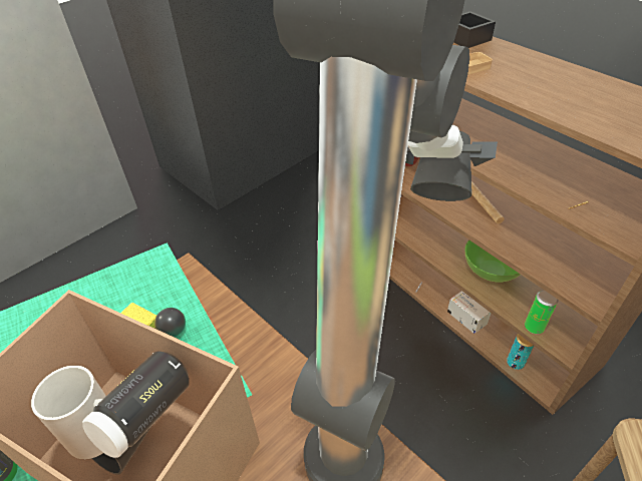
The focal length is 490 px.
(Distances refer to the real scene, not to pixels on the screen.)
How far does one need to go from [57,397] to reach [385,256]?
508mm

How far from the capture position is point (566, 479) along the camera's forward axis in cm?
133.5

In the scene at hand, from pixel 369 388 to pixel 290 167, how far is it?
76.26 inches

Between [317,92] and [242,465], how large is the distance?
73.69 inches

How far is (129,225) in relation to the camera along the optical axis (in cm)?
213.3

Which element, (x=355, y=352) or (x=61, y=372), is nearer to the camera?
(x=355, y=352)

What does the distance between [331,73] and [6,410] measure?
652mm

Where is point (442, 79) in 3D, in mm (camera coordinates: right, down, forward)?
(113, -150, 461)

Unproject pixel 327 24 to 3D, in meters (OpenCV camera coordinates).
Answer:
(0.004, -0.131, 0.296)

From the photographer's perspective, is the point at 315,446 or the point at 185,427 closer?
the point at 315,446

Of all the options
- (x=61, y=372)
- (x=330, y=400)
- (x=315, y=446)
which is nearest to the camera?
(x=330, y=400)

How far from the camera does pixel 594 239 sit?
108.8cm

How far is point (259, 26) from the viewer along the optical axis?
6.120 ft

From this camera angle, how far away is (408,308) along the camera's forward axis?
176.0cm

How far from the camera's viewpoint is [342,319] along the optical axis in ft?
1.520

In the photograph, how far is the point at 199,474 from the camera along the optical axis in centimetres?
58.8

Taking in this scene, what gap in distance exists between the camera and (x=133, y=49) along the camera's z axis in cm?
194.5
